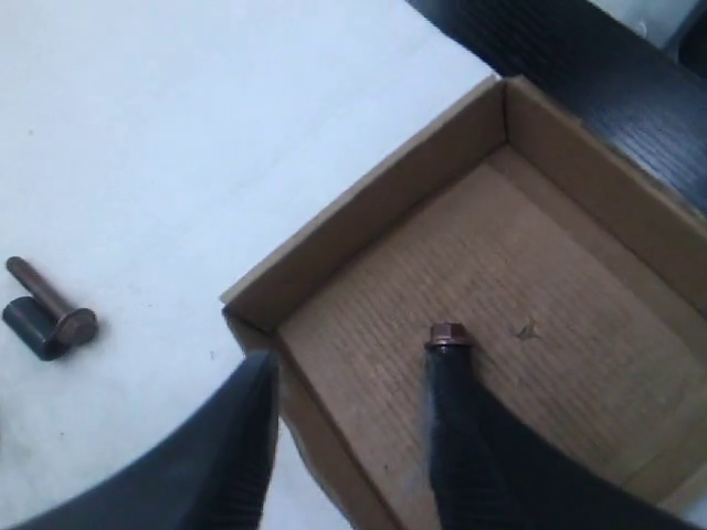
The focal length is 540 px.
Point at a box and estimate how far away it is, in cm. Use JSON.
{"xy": [365, 220], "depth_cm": 24.8}
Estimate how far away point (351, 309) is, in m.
0.254
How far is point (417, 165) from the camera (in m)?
0.242
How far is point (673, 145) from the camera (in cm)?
25.1
